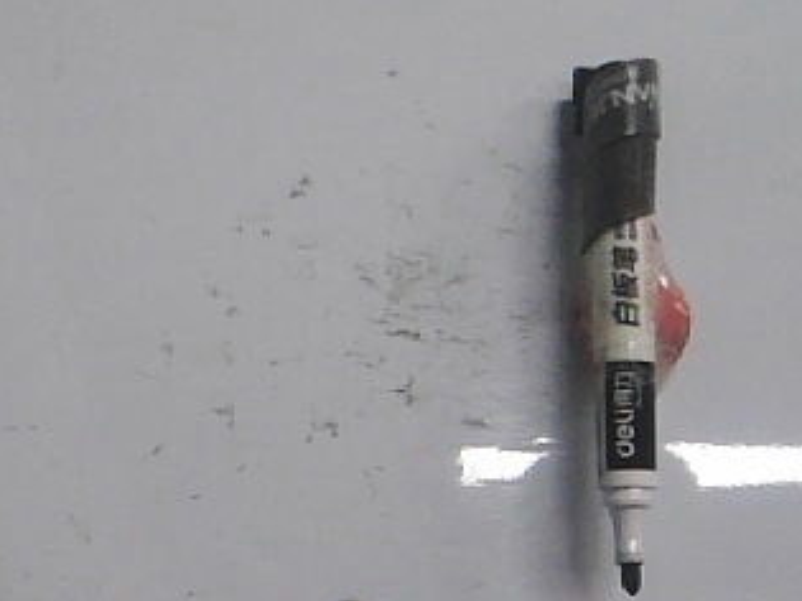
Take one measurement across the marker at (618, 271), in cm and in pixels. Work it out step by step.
Physical size ≈ 13.7 cm
Opposite edges: (615, 62), (623, 587)
Apparent size = sqrt((623 - 615)^2 + (587 - 62)^2) = 525 px
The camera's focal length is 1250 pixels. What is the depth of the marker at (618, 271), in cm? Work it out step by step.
Distance = focal length * physical size / apparent size = 1250 * 13.7 / 525 = 32.6 cm
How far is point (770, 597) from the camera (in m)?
0.345
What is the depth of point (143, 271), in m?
0.354
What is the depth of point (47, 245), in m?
0.356
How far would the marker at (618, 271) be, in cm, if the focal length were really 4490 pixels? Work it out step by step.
Distance = focal length * physical size / apparent size = 4490 * 13.7 / 525 = 117.2 cm
